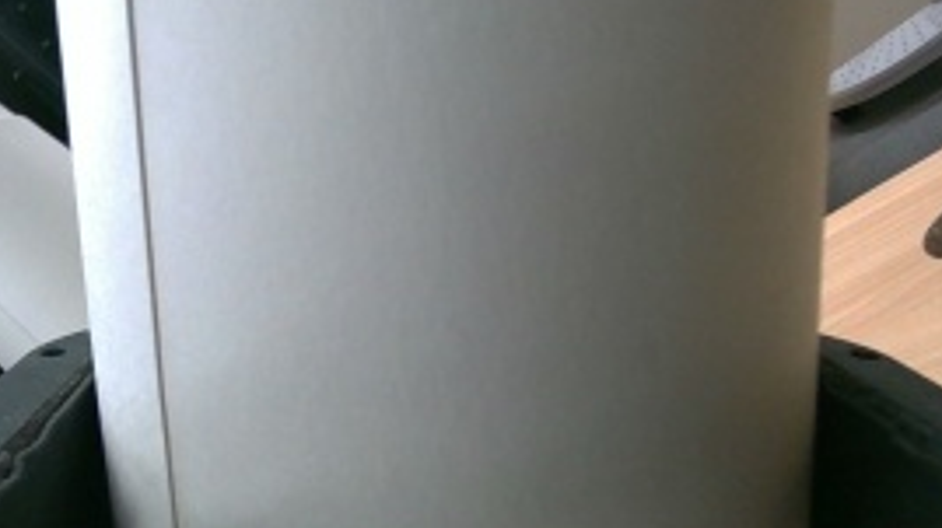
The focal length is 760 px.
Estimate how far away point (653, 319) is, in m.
0.06
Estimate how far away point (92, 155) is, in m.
0.07
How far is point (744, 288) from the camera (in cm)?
6.4
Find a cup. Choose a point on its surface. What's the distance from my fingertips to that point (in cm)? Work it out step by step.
Where the fingertips would meet: pixel (440, 358), depth ~ 11.2 cm
Cup: pixel (463, 298), depth ~ 5.9 cm
Forward = object depth - fingertip depth = 5.9 - 11.2 = -5.3 cm
Right of the fingertips ~ -0.2 cm
Down from the fingertips ~ -0.8 cm
Total distance = sqrt(forward**2 + right**2 + down**2) = sqrt((-5.3)**2 + (-0.2)**2 + (-0.8)**2) = 5.4 cm
